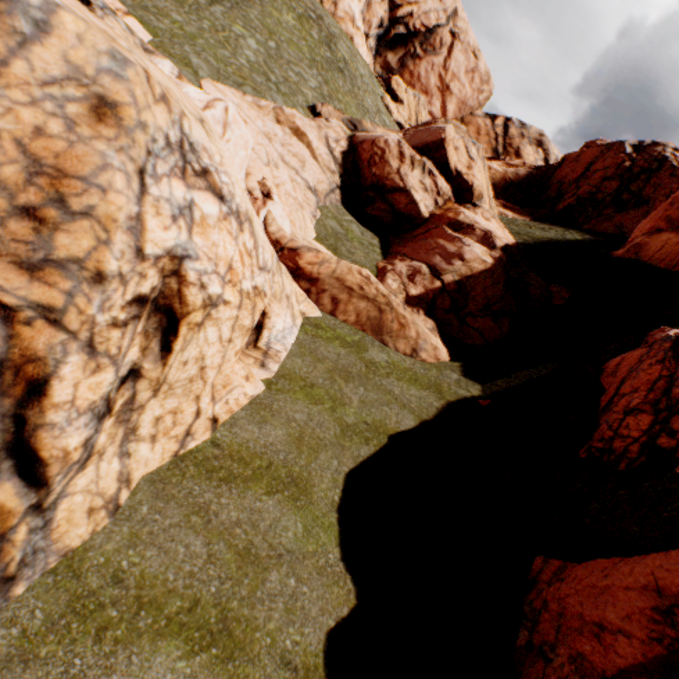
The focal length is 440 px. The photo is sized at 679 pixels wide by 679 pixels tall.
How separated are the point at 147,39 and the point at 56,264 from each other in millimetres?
19682

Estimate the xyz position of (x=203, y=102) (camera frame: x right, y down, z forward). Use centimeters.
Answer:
(-405, -718, 1348)

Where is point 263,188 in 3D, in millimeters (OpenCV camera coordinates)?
(-2820, -5734, 16785)

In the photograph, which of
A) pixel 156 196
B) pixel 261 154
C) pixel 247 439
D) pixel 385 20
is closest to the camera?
pixel 156 196

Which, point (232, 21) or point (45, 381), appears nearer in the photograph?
point (45, 381)

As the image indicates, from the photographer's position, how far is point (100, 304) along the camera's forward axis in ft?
20.7

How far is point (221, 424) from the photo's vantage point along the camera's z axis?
412 inches

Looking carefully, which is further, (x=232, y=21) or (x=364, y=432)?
(x=232, y=21)

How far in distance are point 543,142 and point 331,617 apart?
8218cm

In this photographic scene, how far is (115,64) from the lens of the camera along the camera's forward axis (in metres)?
6.41

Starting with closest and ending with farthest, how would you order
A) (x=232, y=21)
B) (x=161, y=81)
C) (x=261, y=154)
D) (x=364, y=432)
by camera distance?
1. (x=161, y=81)
2. (x=364, y=432)
3. (x=261, y=154)
4. (x=232, y=21)

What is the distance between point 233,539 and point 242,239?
5.82 m

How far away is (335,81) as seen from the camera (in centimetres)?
3496

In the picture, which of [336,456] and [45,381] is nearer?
[45,381]

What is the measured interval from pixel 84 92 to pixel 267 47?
27.8 meters

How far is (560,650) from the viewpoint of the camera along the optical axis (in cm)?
805

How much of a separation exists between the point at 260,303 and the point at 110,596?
19.1ft

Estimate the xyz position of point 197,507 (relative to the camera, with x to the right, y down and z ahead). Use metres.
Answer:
(-2.66, 3.18, 8.86)

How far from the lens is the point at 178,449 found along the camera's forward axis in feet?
31.0

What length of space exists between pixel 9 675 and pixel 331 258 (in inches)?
522

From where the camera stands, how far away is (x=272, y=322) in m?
12.6

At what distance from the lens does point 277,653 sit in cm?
757

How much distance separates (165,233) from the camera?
23.1ft
